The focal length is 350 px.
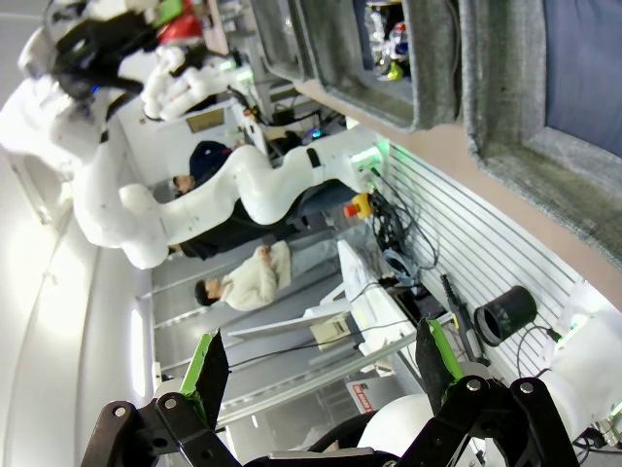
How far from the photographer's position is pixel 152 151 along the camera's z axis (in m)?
4.594

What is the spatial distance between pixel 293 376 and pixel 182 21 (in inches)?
128.96

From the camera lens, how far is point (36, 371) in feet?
4.806

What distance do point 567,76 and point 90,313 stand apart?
2935 mm

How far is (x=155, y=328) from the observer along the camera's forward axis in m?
3.502

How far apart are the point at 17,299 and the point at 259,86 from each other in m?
1.991

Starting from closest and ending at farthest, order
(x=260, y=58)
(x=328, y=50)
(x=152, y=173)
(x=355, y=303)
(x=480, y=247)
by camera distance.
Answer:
1. (x=328, y=50)
2. (x=480, y=247)
3. (x=355, y=303)
4. (x=260, y=58)
5. (x=152, y=173)

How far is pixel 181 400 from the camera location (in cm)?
9.5

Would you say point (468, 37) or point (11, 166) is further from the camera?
point (11, 166)

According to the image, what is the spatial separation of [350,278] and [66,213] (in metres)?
2.539

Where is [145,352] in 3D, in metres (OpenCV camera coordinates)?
(-1.547, 1.038, 2.987)

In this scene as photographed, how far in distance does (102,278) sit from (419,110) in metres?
3.148

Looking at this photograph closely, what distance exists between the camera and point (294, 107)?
2.371 metres

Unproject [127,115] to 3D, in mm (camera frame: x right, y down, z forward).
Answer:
(-2481, -1733, 4189)

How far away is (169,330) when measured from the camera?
350.2 cm

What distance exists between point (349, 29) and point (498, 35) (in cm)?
34.9

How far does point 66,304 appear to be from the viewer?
2057 millimetres

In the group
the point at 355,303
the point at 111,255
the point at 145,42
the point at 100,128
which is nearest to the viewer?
the point at 145,42

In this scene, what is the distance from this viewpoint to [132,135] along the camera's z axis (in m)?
4.391

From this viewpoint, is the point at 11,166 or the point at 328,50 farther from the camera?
the point at 11,166

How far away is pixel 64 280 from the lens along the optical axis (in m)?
2.150

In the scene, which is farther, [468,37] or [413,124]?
[413,124]

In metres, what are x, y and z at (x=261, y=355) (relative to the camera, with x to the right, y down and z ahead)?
(-0.475, 1.130, 3.402)
